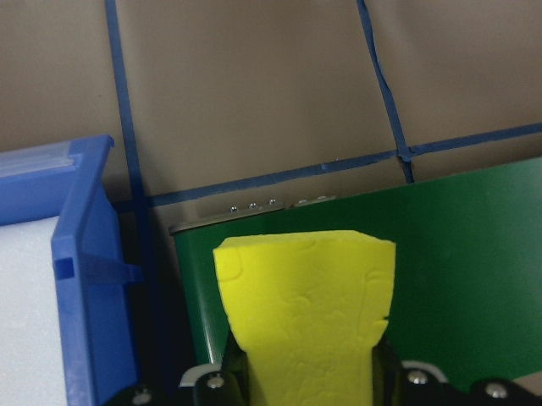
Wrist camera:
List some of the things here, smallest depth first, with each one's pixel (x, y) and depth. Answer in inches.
1. green conveyor belt: [467, 302], 10.6 in
2. blue plastic bin: [63, 180], 10.9 in

